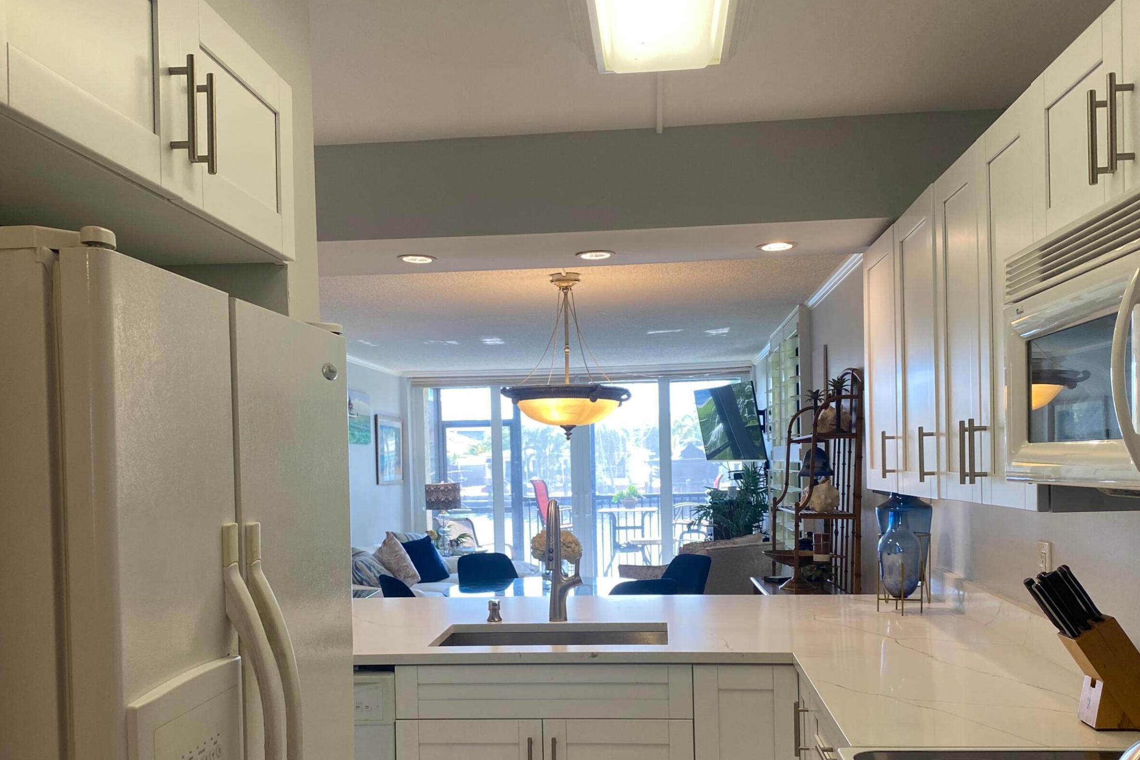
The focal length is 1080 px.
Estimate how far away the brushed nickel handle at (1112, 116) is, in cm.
151.9
